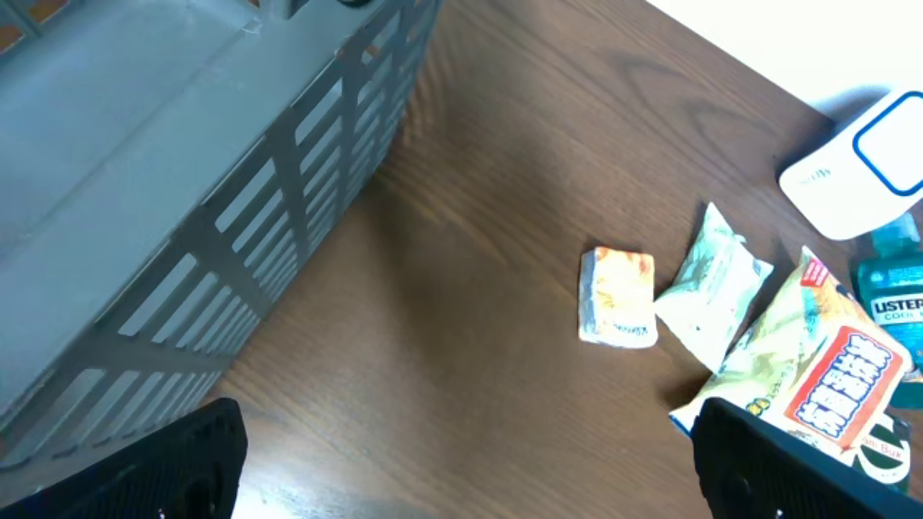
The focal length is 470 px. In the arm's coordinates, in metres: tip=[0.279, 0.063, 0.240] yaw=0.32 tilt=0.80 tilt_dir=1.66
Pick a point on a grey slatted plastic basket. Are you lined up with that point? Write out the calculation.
Grey slatted plastic basket: at (191, 283)
Where the gripper would land, going straight down: (377, 417)
Gap right in the picture ≈ -0.068 m
Gap up in the picture ≈ 0.036 m
Picture right, in the arm's axes = (cos(yaw), sin(yaw)) = (cos(0.32), sin(0.32)) = (0.949, 0.315)
Picture up, in the arm's axes = (-sin(yaw), cos(yaw)) = (-0.315, 0.949)
Move = gap right × picture right + gap up × picture up = -0.068 × (0.949, 0.315) + 0.036 × (-0.315, 0.949) = (-0.076, 0.013) m
New position = tip + move = (0.279, 0.063) + (-0.076, 0.013) = (0.203, 0.076) m
Distance to move = √((-0.076)² + 0.013²) = 0.077 m
Lined up (within 0.02 m)? 0.077 ≥ 0.02, so no
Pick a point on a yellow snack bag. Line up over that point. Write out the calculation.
Yellow snack bag: at (815, 365)
Where the gripper would land, going straight down: (377, 417)
Gap right in the picture ≈ 0.316 m
Gap up in the picture ≈ 0.040 m
Picture right, in the arm's axes = (cos(yaw), sin(yaw)) = (cos(0.32), sin(0.32)) = (0.949, 0.315)
Picture up, in the arm's axes = (-sin(yaw), cos(yaw)) = (-0.315, 0.949)
Move = gap right × picture right + gap up × picture up = 0.316 × (0.949, 0.315) + 0.040 × (-0.315, 0.949) = (0.287, 0.138) m
New position = tip + move = (0.279, 0.063) + (0.287, 0.138) = (0.566, 0.201) m
Distance to move = √(0.287² + 0.138²) = 0.318 m
Lined up before the move (within 0.02 m)? 0.318 ≥ 0.02, so no
